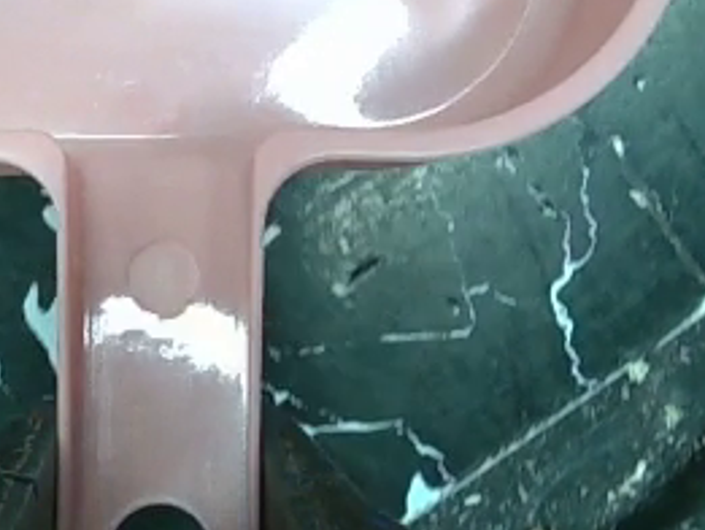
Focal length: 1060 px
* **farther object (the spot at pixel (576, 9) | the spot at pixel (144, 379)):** The spot at pixel (576, 9).
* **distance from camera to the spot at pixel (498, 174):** 20.1 cm.
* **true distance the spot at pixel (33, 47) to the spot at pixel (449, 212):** 8.1 cm.
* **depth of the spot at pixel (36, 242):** 19.2 cm.
